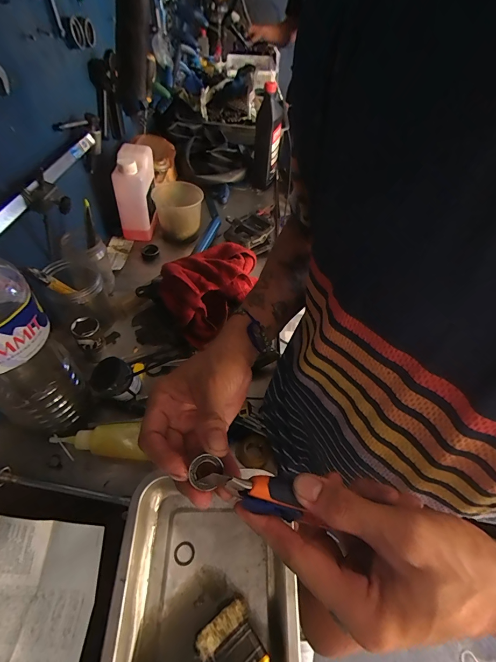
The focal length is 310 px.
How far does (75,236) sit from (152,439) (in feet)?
1.614

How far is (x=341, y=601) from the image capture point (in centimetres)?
17.2

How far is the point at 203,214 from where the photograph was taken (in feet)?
2.543

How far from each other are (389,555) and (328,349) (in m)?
0.153

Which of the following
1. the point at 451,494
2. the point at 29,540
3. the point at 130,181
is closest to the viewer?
the point at 451,494

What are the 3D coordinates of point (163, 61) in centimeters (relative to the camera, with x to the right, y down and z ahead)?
(-27.0, -85.9, 100.4)

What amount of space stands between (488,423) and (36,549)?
467mm

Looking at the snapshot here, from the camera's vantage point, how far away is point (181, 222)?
2.424ft

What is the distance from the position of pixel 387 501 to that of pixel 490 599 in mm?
65

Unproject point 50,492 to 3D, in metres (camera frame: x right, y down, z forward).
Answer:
(-0.257, 0.210, 0.399)

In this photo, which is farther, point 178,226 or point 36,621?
point 178,226

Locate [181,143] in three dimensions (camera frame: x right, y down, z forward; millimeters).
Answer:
(-215, -605, 1008)

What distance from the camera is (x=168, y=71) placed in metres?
1.016

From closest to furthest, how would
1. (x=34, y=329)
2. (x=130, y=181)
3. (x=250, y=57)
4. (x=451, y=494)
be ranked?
(x=451, y=494), (x=34, y=329), (x=130, y=181), (x=250, y=57)

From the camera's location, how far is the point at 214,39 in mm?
1672

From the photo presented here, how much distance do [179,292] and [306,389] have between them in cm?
30.2

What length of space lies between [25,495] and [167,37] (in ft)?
4.527

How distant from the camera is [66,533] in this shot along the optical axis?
14.10 inches

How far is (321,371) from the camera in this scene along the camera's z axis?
307 millimetres

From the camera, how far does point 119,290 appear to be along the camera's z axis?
65.2 cm

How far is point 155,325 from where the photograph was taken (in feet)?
1.974
